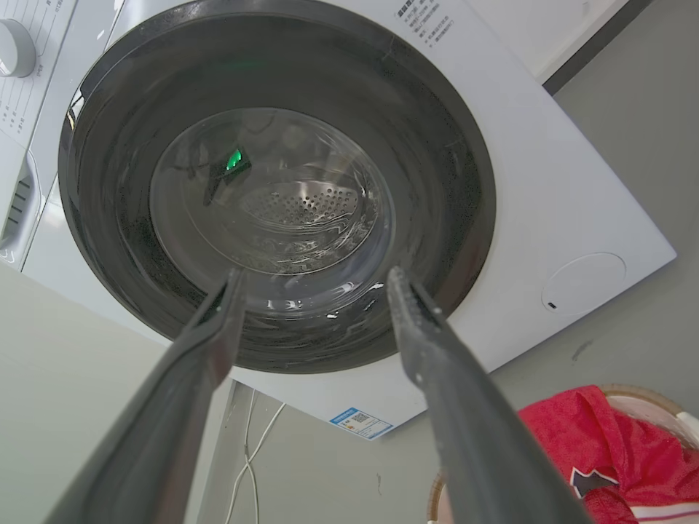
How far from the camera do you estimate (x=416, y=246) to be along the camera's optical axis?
1.441 feet

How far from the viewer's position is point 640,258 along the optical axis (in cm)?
52.6

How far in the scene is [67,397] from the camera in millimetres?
1064

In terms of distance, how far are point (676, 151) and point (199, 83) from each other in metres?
0.735

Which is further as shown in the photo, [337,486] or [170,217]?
[337,486]

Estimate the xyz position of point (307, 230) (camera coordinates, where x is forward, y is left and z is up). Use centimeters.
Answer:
(49.4, 5.9, 4.4)

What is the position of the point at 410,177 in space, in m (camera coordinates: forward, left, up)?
(0.385, -0.063, 0.089)

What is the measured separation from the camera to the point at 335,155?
40.5 cm

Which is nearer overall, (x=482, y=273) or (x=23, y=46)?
(x=23, y=46)

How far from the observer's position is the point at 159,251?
45.4 centimetres

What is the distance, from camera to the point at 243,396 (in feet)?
4.873

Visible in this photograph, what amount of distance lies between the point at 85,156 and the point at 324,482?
2.828ft

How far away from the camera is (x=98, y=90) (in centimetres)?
30.4

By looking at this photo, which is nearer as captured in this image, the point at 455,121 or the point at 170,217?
the point at 455,121

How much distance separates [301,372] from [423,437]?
0.317 metres

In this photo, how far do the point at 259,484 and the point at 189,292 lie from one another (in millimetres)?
879

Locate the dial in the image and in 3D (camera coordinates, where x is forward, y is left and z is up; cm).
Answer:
(6,47), at (33.8, 37.2, 23.5)

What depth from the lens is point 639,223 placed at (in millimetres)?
493
